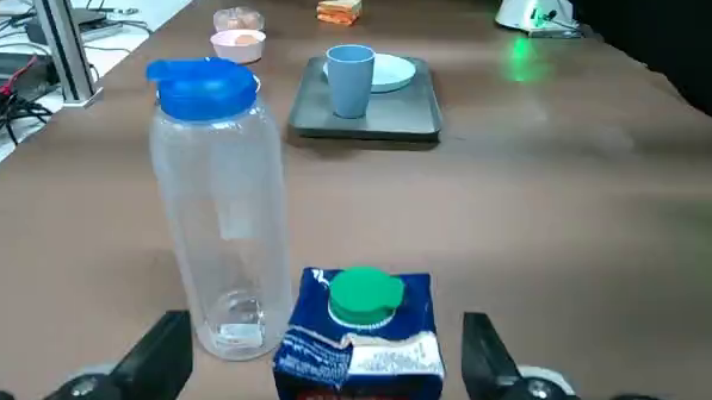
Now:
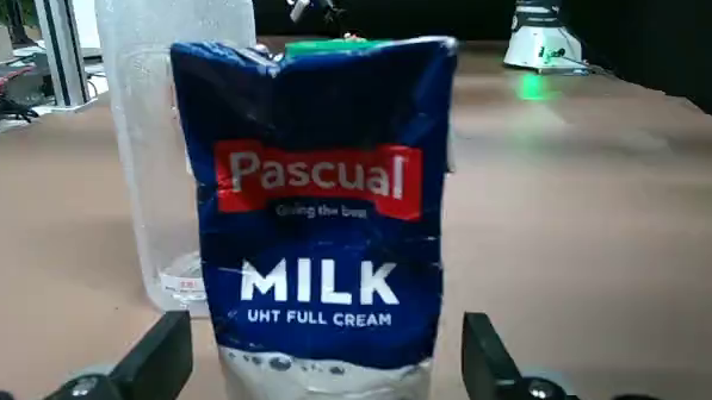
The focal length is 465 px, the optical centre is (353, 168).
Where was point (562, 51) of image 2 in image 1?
[553, 13]
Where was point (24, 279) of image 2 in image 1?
[96, 322]
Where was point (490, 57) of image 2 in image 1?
[482, 11]
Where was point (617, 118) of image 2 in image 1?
[596, 106]
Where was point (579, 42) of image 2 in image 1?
[570, 2]
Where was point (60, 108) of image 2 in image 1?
[70, 104]
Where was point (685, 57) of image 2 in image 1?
[668, 34]
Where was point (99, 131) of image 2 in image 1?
[117, 134]
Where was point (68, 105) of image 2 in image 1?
[77, 99]
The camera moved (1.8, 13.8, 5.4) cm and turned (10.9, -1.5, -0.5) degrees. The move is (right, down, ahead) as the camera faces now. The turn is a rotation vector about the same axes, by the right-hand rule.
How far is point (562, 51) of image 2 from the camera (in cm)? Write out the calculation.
Same point in image 1: (553, 13)
Lens distortion: small
Corrected for the turn = (553, 13) rotated by (-10.9, 1.5, 0.5) degrees = (560, 107)
Shift in y = 107 - 51 = 56 px
Pixels from centre = 107 - 168 = -61 px
Depth = (focal length * move down - pixels from centre * move ahead) / shift = (465 * 13.8 - (-61) * 5.4) / 56 = (6417 - (-329.4)) / 56 = 6746.4 / 56 = 120.5 cm
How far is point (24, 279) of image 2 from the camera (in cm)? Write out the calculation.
Same point in image 1: (96, 322)
Lens distortion: small
Corrected for the turn = (96, 322) rotated by (-10.9, 1.5, 0.5) degrees = (89, 422)
Shift in y = 422 - 279 = 143 px
Pixels from centre = 422 - 168 = 254 px
Depth = (focal length * move down - pixels from centre * move ahead) / shift = (465 * 13.8 - 254 * 5.4) / 143 = (6417 - 1371.6) / 143 = 5045.4 / 143 = 35.3 cm
